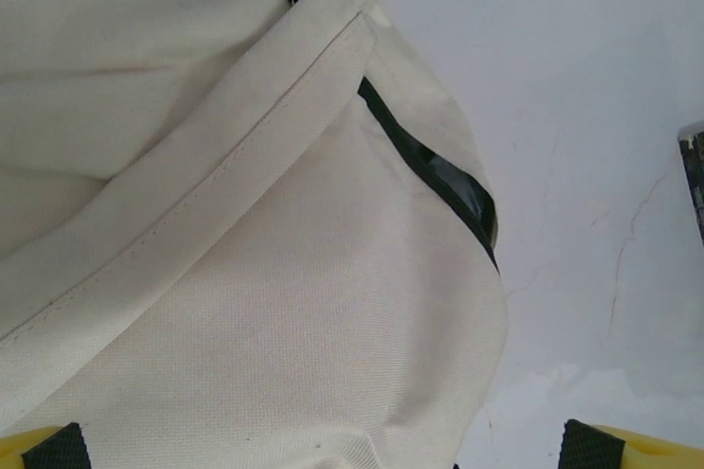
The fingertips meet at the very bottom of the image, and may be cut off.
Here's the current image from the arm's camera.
Q1. Robot, how far forward along the tool axis is the black strap at [429, 176] from your fingertips? Report lengths in centimetres.
A1. 18.1 centimetres.

Q2. Please report the up or down distance, in the wrist camera image, between the gripper's pointing line and the black strap at [429, 176]. Report lengths in centimetres.
A2. Up by 0.3 centimetres.

Q3. the canvas at [229, 320] less than 4.3 centimetres from the end effector fingertips
Yes or no?
A3. No.

Q4. Quick one: lateral offset from the jaws to the black strap at [429, 176]? Report lengths in centimetres.
A4. Right by 5.7 centimetres.

